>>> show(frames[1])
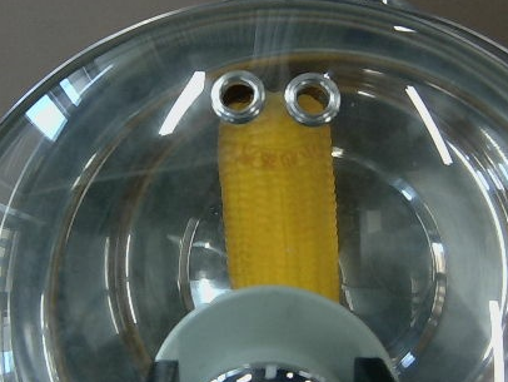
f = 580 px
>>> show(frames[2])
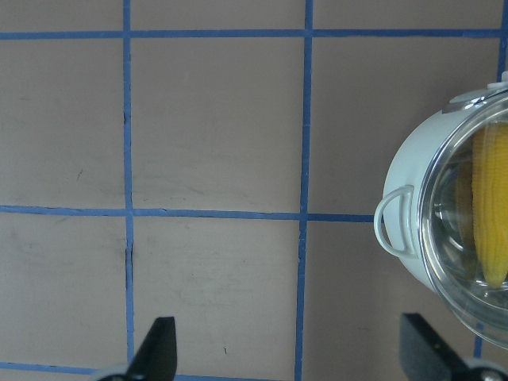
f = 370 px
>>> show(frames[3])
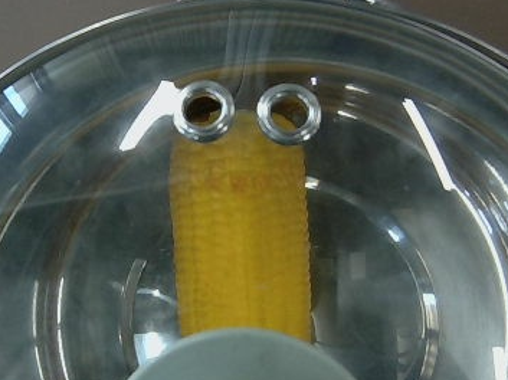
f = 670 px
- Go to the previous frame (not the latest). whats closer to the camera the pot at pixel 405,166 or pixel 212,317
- The pot at pixel 405,166.
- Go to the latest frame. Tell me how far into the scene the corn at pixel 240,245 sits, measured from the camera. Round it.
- 23 centimetres.
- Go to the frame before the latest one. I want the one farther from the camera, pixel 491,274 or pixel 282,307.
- Pixel 282,307.
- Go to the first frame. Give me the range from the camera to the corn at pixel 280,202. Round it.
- 24 centimetres.
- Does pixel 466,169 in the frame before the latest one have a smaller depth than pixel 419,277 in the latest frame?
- Nope.
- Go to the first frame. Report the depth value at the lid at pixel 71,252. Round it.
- 24 centimetres.
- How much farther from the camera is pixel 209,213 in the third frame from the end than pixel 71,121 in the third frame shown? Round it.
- 8 centimetres.
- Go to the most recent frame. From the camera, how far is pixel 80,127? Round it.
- 21 centimetres.
